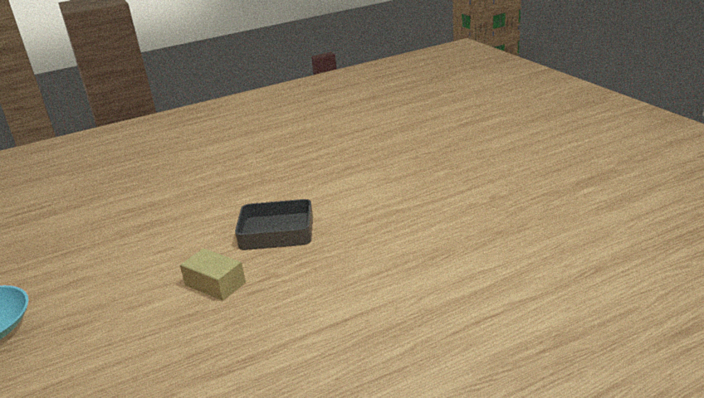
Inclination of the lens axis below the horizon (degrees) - 29°
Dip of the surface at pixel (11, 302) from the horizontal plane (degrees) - 43°
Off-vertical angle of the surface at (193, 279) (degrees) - 0°
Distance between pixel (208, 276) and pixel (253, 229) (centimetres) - 15.1 cm
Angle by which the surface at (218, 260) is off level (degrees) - 0°
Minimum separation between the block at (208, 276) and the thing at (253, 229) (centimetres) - 5.2 cm
